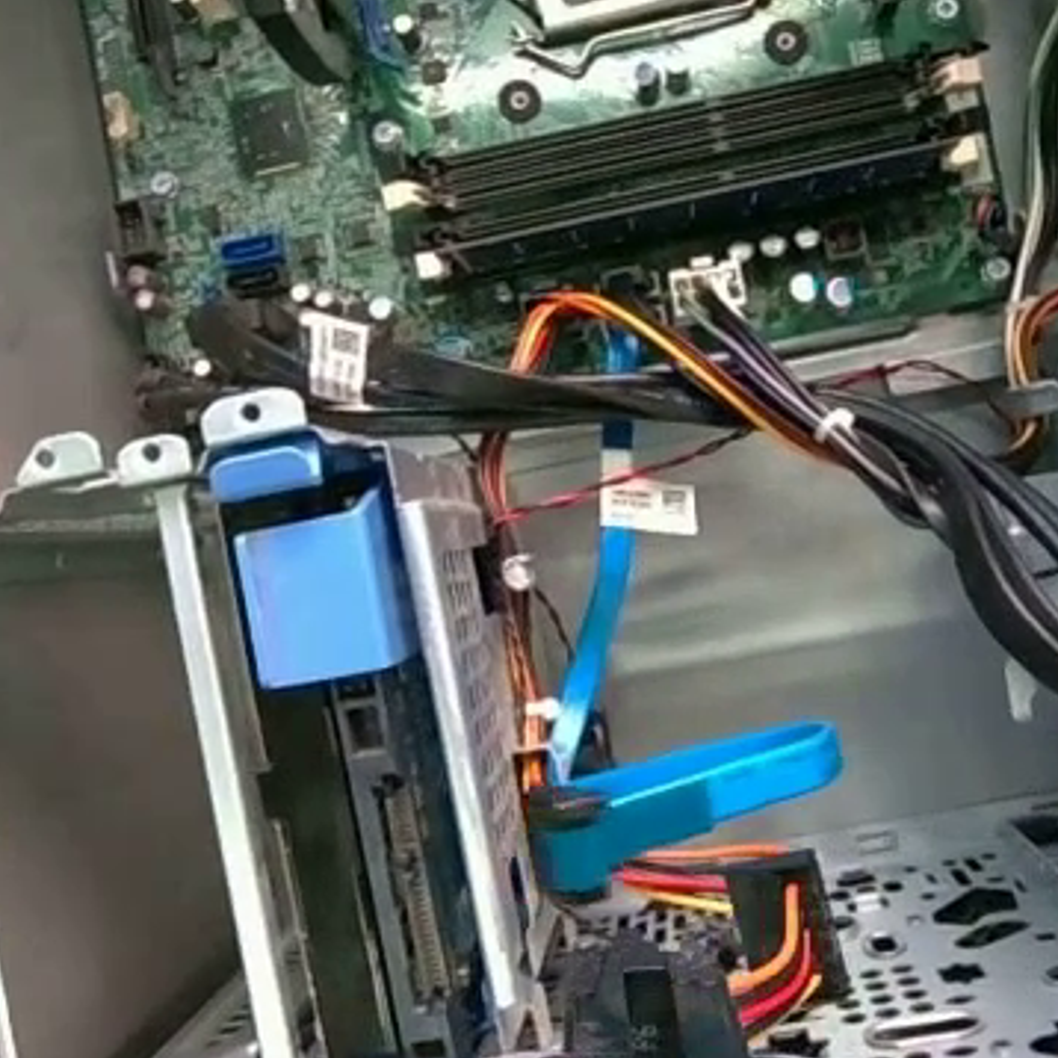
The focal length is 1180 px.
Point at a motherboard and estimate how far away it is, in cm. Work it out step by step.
Position in the image: (435, 69)
Edges: (100, 91), (975, 75)
Span in pixels = √((975 - 100)² + (91 - 75)²) = 875 px
Real span ≈ 24.1 cm
Depth = focal length × real span / span in pixels = 1180 × 24.1 / 875 = 32.5 cm
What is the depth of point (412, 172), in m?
0.31
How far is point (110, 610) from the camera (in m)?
0.30
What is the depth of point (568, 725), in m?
0.28
